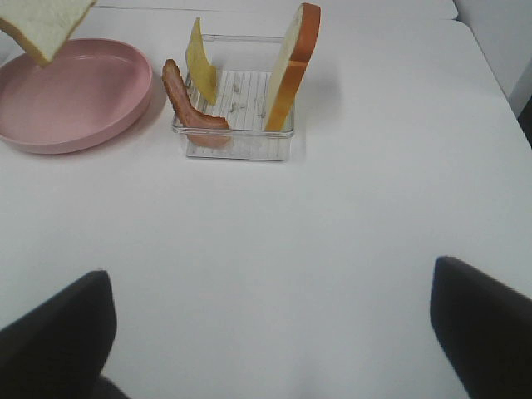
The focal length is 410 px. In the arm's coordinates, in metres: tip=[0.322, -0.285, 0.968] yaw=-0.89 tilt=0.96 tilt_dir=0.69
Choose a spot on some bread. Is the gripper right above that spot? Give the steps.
Bread: at (41, 25)
Where the gripper would land: below the image
Offset right in the image ≈ -0.215 m
Offset up in the image ≈ 0.319 m
Image right, in the arm's axes = (cos(yaw), sin(yaw)) = (cos(-0.89), sin(-0.89)) = (0.629, -0.777)
Image up, in the arm's axes = (-sin(yaw), cos(yaw)) = (0.777, 0.629)
Move = offset right * image right + offset up * image up = -0.215 * (0.629, -0.777) + 0.319 * (0.777, 0.629) = (0.113, 0.368) m
New position = tip + move = (0.322, -0.285) + (0.113, 0.368) = (0.435, 0.083) m
Distance to move = sqrt(0.113^2 + 0.368^2) = 0.385 m
Lined up (within 0.02 m)? 0.385 >= 0.02, so no
